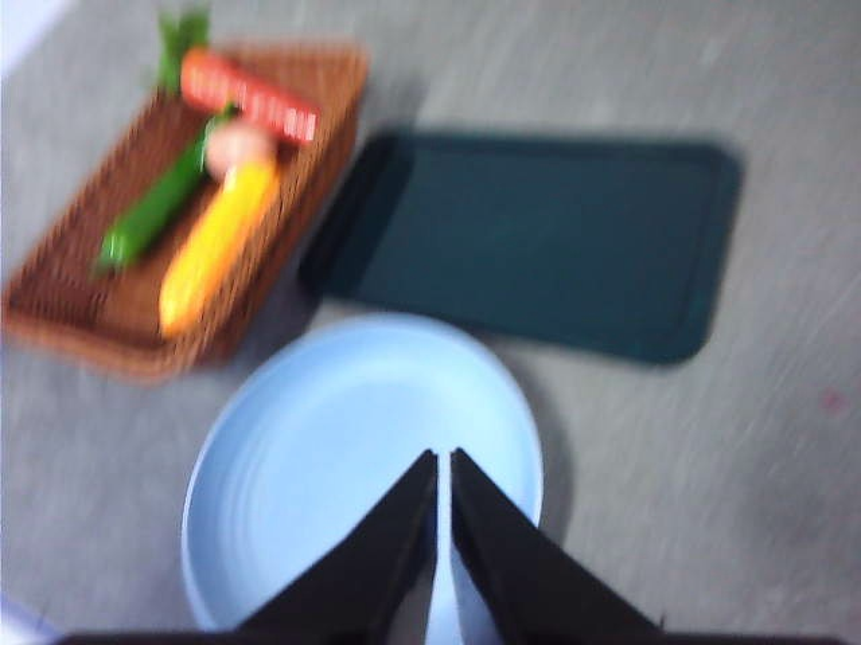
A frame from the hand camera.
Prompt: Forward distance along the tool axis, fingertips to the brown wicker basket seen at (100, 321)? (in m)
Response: 0.323 m.

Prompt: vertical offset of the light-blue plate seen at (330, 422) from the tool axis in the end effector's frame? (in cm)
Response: 11.9 cm down.

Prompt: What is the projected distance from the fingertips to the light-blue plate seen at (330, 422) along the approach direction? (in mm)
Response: 217 mm.

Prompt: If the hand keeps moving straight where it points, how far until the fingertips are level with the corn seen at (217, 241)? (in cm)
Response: 30.2 cm.

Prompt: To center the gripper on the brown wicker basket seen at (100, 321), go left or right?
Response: Left.

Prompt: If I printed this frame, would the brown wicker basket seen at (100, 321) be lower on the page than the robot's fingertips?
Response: No.

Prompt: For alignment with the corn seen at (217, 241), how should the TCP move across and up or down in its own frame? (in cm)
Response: 15.3 cm left / 2.7 cm down.

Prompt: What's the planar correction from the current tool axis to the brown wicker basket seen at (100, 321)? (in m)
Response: 0.256 m left / 0.094 m down.

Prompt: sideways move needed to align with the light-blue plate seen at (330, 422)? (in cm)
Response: 6.8 cm left.

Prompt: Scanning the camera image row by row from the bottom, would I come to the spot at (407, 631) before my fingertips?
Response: Yes.

